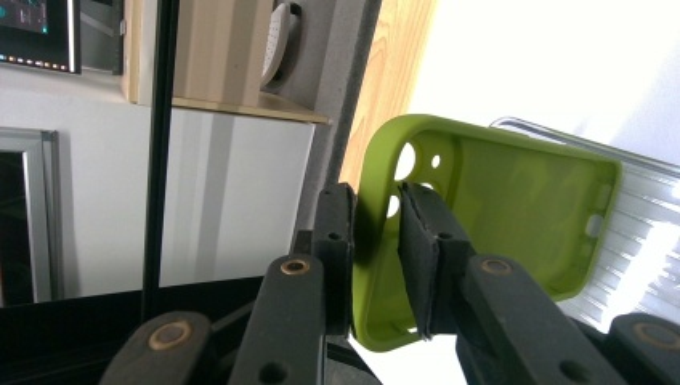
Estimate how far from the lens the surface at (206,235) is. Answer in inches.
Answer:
53.0 inches
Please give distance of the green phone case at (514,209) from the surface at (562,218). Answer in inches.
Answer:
1.5 inches
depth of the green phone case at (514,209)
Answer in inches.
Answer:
6.1 inches
